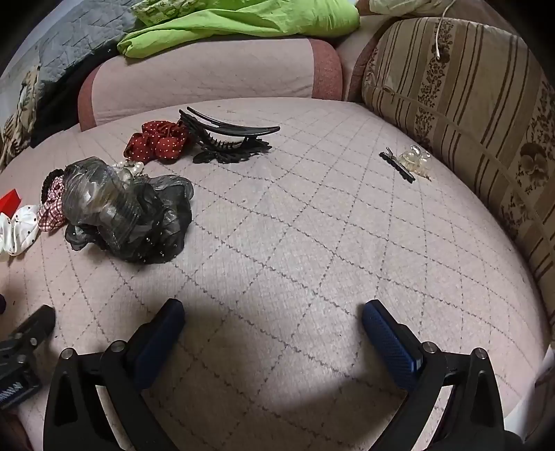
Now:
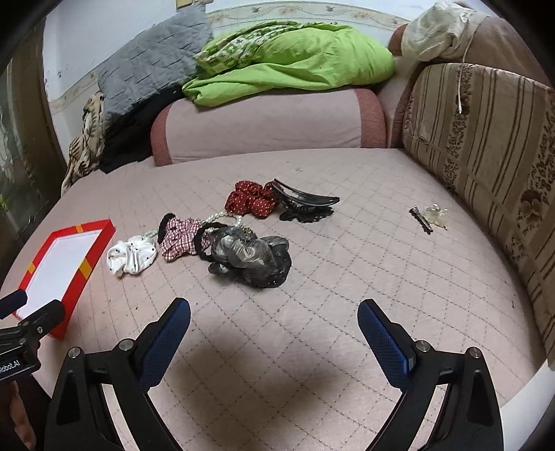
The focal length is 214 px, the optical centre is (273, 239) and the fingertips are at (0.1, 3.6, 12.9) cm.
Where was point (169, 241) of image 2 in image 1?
[46, 205]
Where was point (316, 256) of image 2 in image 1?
[239, 206]
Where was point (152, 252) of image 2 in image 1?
[34, 223]
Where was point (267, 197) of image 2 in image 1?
[177, 132]
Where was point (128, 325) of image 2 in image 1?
out of view
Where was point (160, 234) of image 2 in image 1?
[44, 198]
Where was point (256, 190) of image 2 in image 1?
[167, 129]
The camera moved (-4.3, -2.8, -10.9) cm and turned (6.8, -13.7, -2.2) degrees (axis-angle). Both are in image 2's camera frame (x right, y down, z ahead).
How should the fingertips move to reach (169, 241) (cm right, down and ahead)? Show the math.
Match in image 1: (46, 205)
Lens distortion: too large to triangulate
Depth by eye ≈ 27.5 cm
Right of the camera ≈ -14.6 cm
Down from the camera ≈ 0.4 cm
Offset = (right, down, depth) - fingertips = (-14.6, 0.4, 27.5) - (0.1, 3.6, 12.9) = (-14.7, -3.2, 14.6) cm
Would closing now pinch that exact spot? no
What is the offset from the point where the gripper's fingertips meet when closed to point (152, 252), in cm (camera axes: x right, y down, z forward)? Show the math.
Match in image 1: (34, 223)
Lens distortion: too large to triangulate
Depth by eye ≈ 28.3 cm
Right of the camera ≈ -18.2 cm
Down from the camera ≈ 2.0 cm
Offset = (right, down, depth) - fingertips = (-18.2, 2.0, 28.3) - (0.1, 3.6, 12.9) = (-18.3, -1.6, 15.4) cm
Would closing now pinch that exact spot? no
